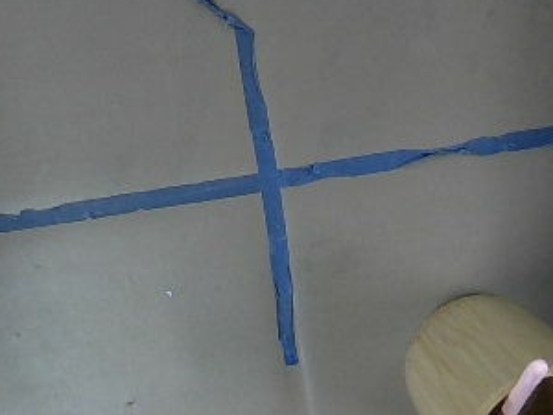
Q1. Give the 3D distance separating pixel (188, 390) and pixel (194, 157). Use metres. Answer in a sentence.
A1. The distance is about 0.127 m.

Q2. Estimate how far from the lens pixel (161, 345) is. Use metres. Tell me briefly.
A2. 0.457 m from the camera.

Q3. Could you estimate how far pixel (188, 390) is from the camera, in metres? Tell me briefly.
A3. 0.461 m from the camera.

